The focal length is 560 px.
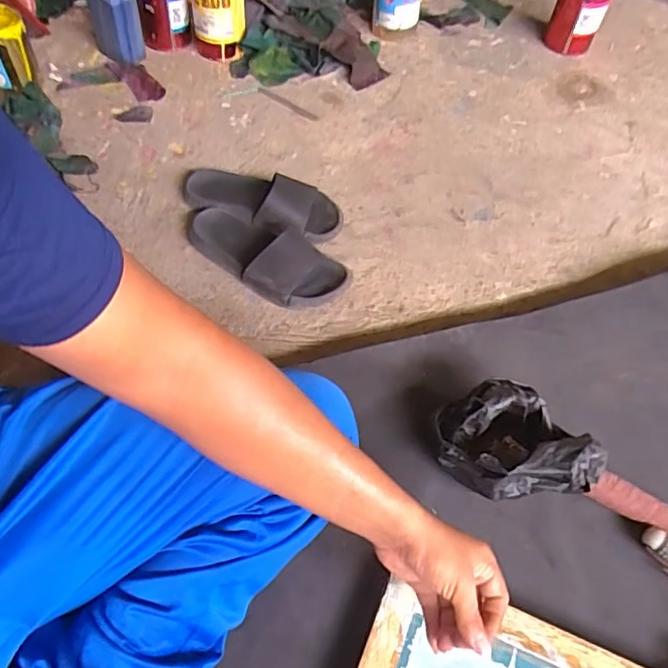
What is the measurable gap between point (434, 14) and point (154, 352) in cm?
125.5

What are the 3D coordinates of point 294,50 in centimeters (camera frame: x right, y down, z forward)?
(-8.0, -56.5, 114.3)

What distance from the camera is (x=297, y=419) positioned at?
1.489 ft

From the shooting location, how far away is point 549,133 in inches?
46.20

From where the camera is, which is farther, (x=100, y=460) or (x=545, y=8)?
(x=545, y=8)

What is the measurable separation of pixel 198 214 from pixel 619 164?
0.814 metres

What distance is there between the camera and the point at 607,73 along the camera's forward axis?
128.3 cm

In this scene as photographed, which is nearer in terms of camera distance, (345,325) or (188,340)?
(188,340)

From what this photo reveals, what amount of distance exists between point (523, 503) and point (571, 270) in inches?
17.81

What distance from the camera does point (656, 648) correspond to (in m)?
0.596

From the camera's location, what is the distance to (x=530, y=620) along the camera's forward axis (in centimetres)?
57.9

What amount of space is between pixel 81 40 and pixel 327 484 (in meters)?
1.097

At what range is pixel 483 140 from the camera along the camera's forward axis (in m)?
1.142

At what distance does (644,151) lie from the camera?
3.796ft

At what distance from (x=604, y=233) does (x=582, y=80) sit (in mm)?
445

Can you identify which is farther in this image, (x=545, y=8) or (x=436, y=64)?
(x=545, y=8)

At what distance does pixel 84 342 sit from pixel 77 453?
0.196 metres

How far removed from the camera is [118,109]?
3.450ft

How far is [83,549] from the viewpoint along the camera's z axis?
1.536 feet

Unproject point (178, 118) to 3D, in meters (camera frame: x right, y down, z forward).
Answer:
(-0.295, -0.406, 1.064)

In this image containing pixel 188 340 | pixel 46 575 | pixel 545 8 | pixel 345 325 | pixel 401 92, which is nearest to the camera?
pixel 188 340

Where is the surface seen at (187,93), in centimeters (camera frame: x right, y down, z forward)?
(-28.5, -46.4, 109.4)

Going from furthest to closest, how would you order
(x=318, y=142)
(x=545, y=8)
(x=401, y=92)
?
1. (x=545, y=8)
2. (x=401, y=92)
3. (x=318, y=142)
